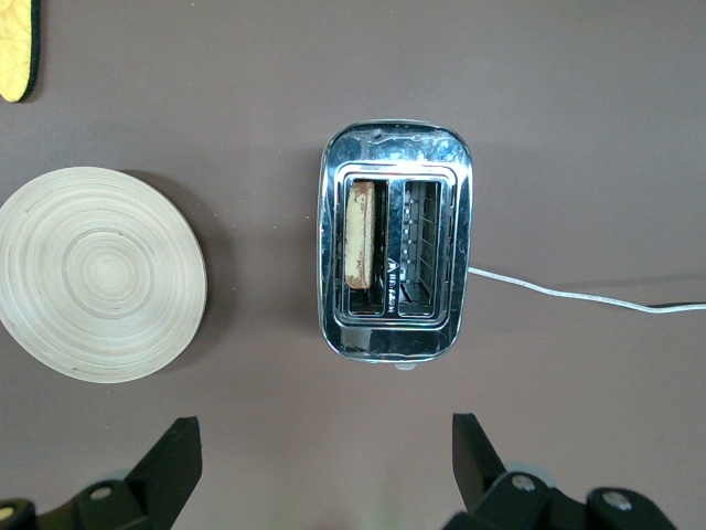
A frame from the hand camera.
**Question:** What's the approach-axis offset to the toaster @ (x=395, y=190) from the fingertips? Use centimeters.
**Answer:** 27.1 cm.

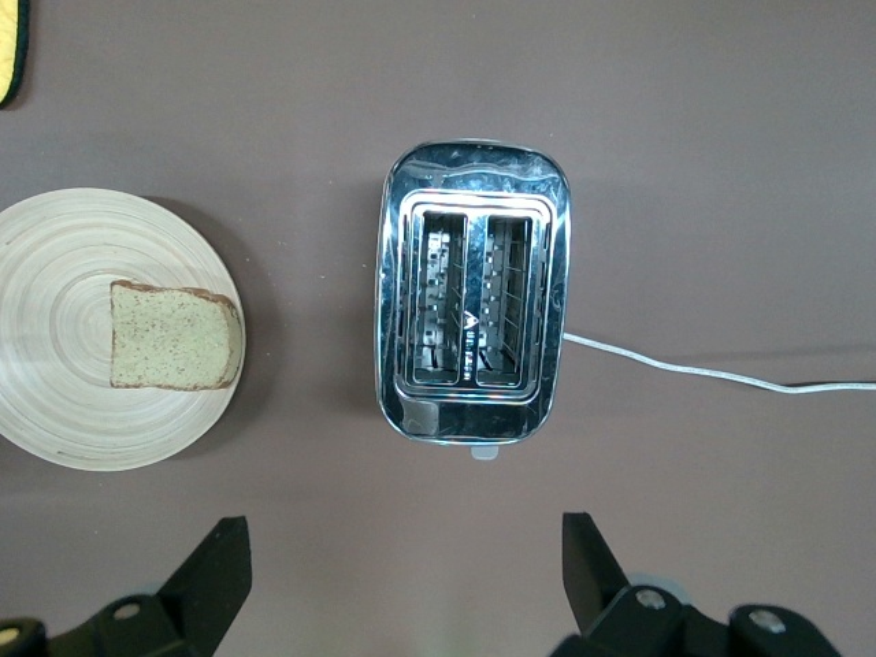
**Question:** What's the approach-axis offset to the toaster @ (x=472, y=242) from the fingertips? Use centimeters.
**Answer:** 26.9 cm.

